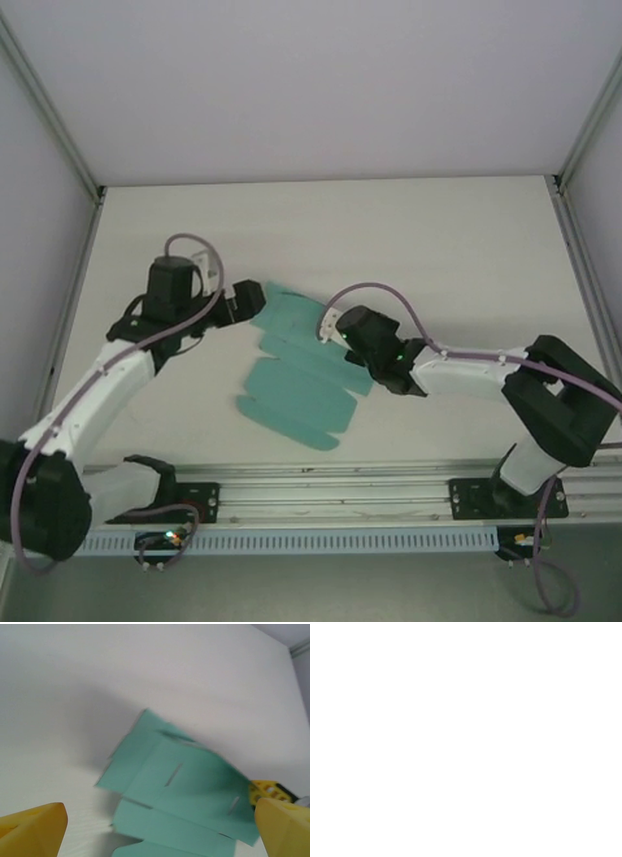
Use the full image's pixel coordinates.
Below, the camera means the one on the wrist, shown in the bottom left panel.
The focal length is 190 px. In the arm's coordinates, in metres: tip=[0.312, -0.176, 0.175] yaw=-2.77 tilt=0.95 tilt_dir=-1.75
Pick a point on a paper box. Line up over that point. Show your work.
Paper box: pixel (184, 789)
Spot straight below the gripper: (76, 804)
Error right in the picture ~ 0.115 m
Error up in the picture ~ 0.019 m
Picture right, in the arm's axes = (cos(yaw), sin(yaw)) = (cos(-2.77), sin(-2.77)) = (-0.932, -0.363)
Picture up, in the arm's axes = (-sin(yaw), cos(yaw)) = (0.363, -0.932)
Move = error right * picture right + error up * picture up = 0.115 * (-0.932, -0.363) + 0.019 * (0.363, -0.932) = (-0.100, -0.059) m
New position = tip + move = (0.312, -0.176) + (-0.100, -0.059) = (0.212, -0.235) m
Distance to move = sqrt((-0.100)**2 + (-0.059)**2) = 0.116 m
Lined up already (within 0.02 m)? 0.116 >= 0.02, so no
